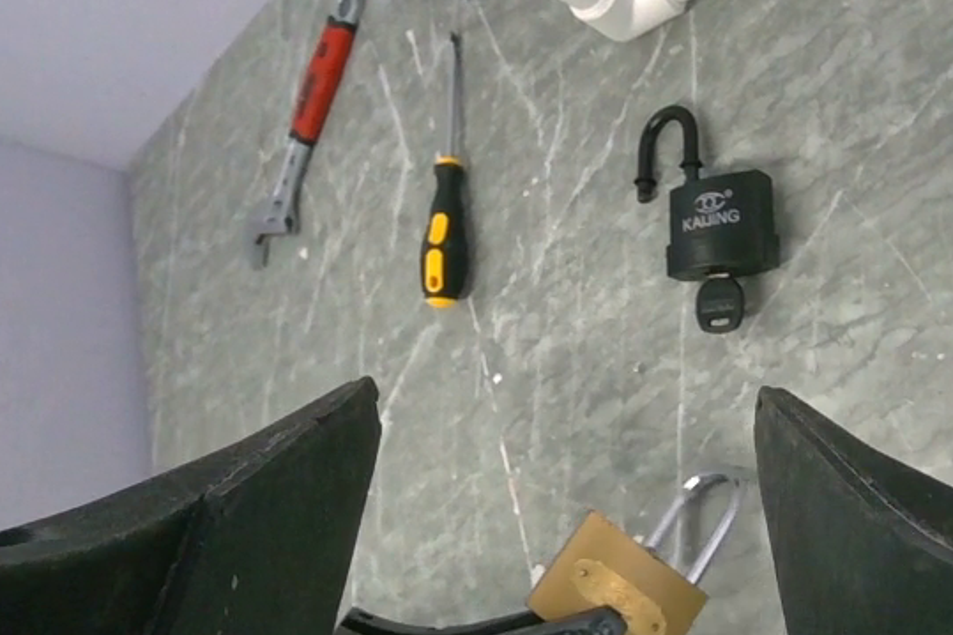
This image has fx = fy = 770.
Q: If you removed whichever of the screwdriver seen at (444, 241) or the brass padlock seen at (607, 572) is further left in the image, which would remain?
A: The brass padlock.
Q: If the image were flipped so that up becomes down, which side of the brass padlock seen at (607, 572) would the screwdriver seen at (444, 241) be on, left or right?
A: Left.
Q: Discarding the one that sits higher in the picture, which of the screwdriver seen at (444, 241) or the brass padlock seen at (607, 572) is kept?
A: The brass padlock.
Q: Reading the image line by line, starting at the top like a page of text, which of the brass padlock seen at (607, 572) or the screwdriver seen at (444, 241) comes later?
A: The brass padlock.
